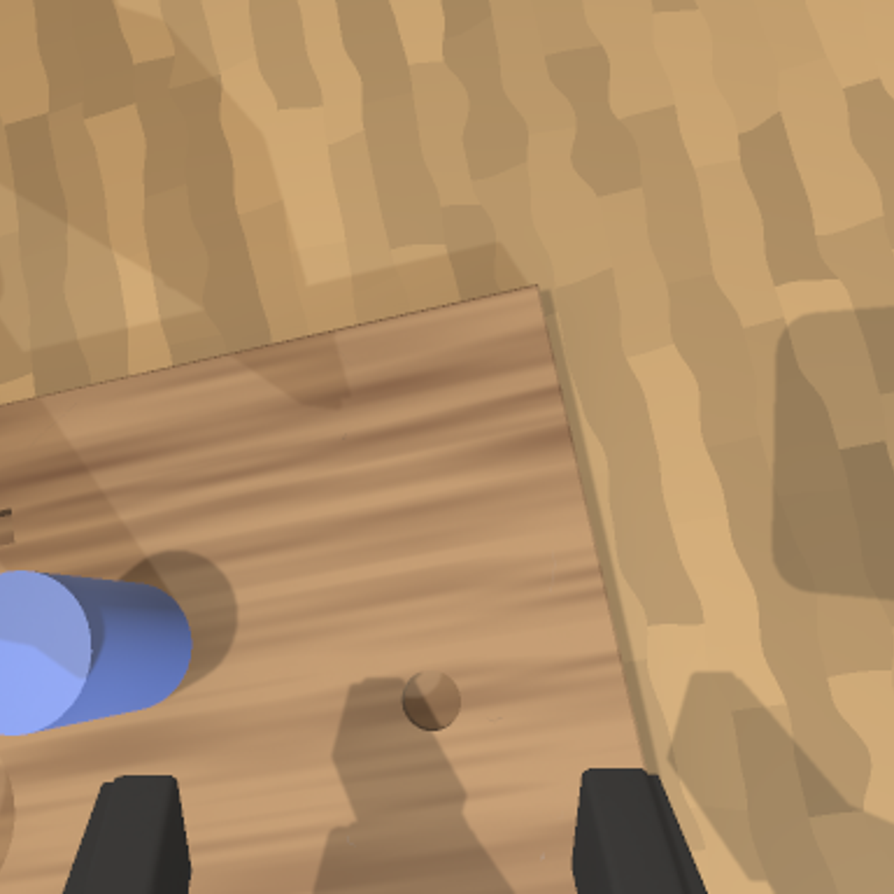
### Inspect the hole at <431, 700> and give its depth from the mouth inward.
~4 mm.

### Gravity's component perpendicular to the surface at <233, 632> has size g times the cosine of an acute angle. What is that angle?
~0°.

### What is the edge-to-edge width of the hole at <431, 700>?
~10 mm.

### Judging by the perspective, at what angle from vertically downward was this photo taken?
~11°.

